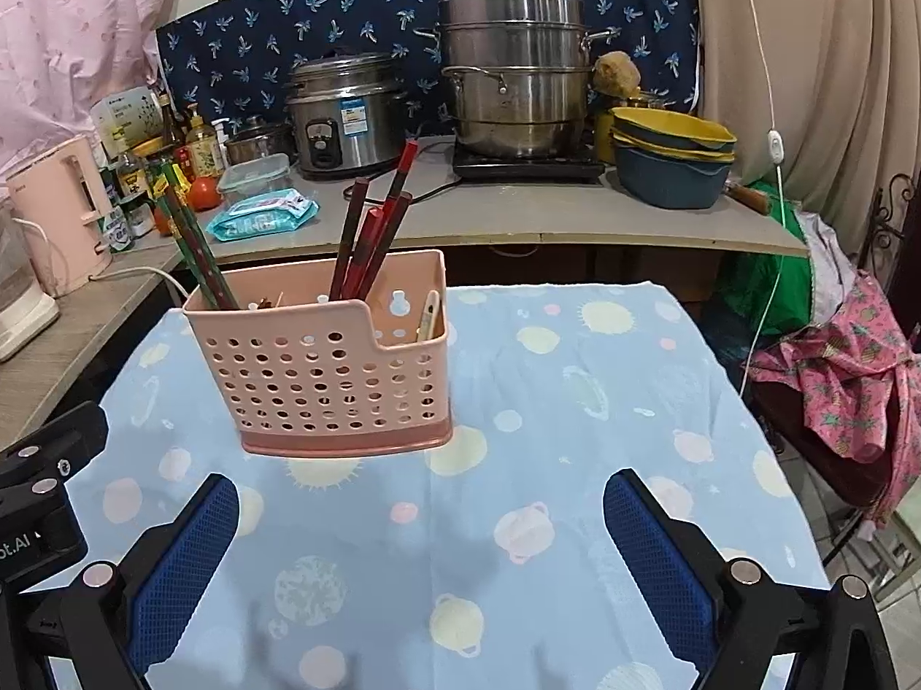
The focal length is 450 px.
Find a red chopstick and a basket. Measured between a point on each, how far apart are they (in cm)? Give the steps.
Red chopstick: pixel (392, 219), depth ≈ 23.7 cm
Basket: pixel (311, 380), depth ≈ 31.9 cm
Gap in the image plane ≈ 11.2 cm
Depth gap = 31.9 − 23.7 = 8.2 cm
Straight-line distance = √(gap in the image plane² + depth gap²) = √(11.2² + 8.2²) = 13.9 cm
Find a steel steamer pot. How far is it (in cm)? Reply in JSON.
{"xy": [518, 68], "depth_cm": 64.8}
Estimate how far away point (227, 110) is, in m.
1.093
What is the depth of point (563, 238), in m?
0.615
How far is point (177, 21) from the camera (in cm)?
87.9
